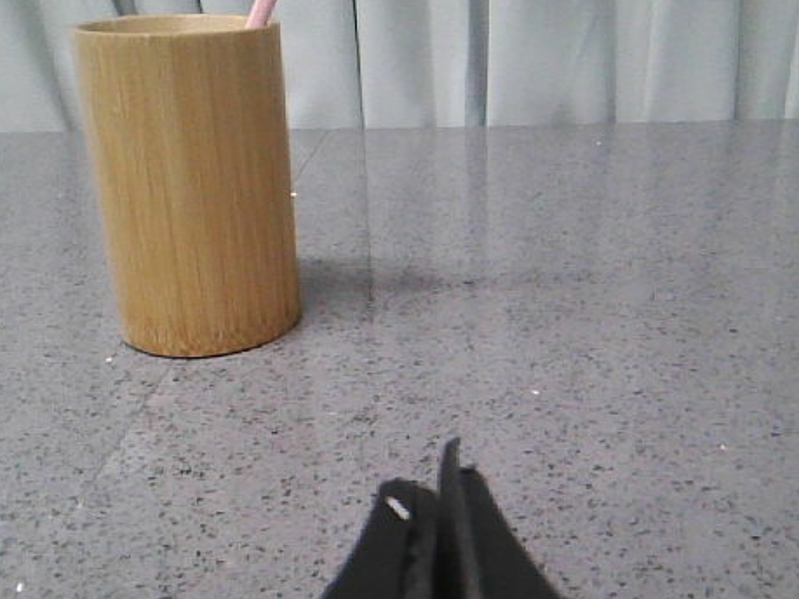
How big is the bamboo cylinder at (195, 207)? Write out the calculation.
Actual size: about 15.1 cm
Endpoints: (174, 15), (211, 354)
Size in pixels = sqrt((211 - 174)^2 + (354 - 15)^2) = 341 px
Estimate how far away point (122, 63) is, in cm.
31.5
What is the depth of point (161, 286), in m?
0.350
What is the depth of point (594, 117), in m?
0.754
